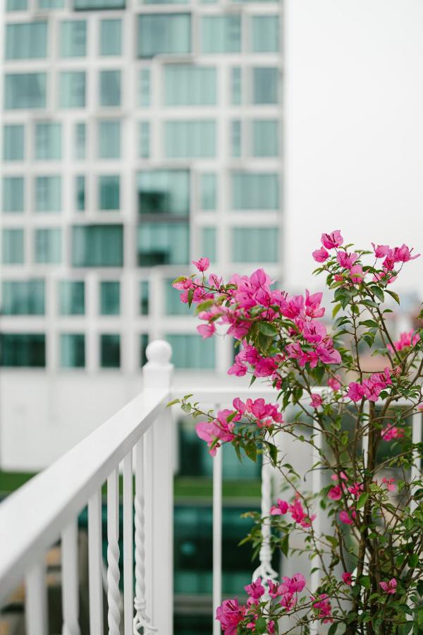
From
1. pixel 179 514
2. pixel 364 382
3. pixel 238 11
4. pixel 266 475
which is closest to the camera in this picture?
pixel 364 382

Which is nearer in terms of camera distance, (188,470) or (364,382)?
(364,382)

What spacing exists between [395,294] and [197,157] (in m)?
5.00

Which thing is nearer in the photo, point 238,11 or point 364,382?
point 364,382

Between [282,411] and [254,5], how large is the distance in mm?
5125

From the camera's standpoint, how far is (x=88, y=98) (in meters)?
5.73

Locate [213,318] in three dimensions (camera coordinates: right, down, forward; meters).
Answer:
(0.00, 0.00, 0.84)

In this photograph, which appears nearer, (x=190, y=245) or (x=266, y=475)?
(x=266, y=475)

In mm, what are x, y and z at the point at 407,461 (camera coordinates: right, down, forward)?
(402, 295, 1102)

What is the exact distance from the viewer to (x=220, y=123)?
5.56 meters

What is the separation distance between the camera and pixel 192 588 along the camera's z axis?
627cm

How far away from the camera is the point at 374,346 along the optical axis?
525 centimetres

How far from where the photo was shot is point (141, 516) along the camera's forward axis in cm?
103

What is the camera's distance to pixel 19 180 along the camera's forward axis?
620 cm

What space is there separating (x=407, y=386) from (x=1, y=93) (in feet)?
20.7

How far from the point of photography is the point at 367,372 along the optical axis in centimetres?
105

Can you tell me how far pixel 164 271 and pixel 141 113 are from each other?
5.59ft

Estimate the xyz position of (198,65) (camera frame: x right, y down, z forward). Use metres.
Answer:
(-0.13, -2.58, 5.52)

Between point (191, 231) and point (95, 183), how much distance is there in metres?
1.17

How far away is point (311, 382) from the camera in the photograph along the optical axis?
5.33 ft

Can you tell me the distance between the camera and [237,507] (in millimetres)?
6633

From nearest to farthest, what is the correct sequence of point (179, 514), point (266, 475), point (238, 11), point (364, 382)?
1. point (364, 382)
2. point (266, 475)
3. point (238, 11)
4. point (179, 514)

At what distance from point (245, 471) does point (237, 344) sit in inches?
237
